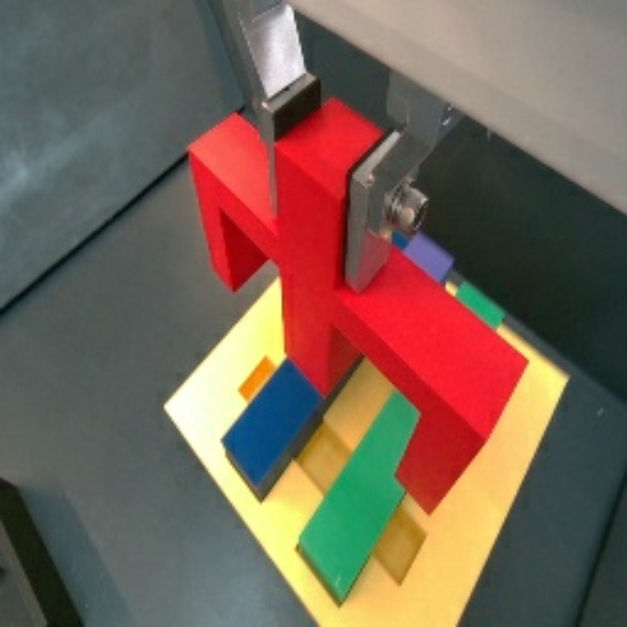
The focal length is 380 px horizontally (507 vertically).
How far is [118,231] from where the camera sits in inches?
17.94

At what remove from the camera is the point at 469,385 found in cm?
12.3

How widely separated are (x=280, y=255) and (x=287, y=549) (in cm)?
17.0

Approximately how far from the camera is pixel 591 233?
311mm

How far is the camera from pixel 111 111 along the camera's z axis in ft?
1.501

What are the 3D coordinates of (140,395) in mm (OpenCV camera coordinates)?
(-159, 60, 366)

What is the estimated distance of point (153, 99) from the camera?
1.578 feet

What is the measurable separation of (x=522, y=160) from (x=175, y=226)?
1.207ft

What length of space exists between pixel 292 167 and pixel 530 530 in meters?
0.310

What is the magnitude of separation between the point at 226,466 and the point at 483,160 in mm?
303

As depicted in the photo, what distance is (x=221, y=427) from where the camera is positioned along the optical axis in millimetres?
295

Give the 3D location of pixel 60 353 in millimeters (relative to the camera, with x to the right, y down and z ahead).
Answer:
(-252, 31, 388)

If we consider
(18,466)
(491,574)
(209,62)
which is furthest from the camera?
(209,62)

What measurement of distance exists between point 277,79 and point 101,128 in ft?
1.375

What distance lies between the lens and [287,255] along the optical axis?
0.153 metres

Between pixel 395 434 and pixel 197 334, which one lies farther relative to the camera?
pixel 197 334

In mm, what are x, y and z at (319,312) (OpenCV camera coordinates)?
(5, 0, 156)

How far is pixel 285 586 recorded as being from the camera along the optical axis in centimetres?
29.6

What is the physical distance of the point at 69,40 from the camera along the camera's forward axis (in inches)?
17.24

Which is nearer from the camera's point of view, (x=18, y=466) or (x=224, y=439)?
(x=224, y=439)

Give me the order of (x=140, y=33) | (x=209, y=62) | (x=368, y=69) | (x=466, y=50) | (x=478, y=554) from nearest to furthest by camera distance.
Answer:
(x=466, y=50) → (x=478, y=554) → (x=368, y=69) → (x=140, y=33) → (x=209, y=62)

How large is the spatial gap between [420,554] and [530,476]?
0.137m

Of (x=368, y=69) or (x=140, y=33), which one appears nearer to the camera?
(x=368, y=69)
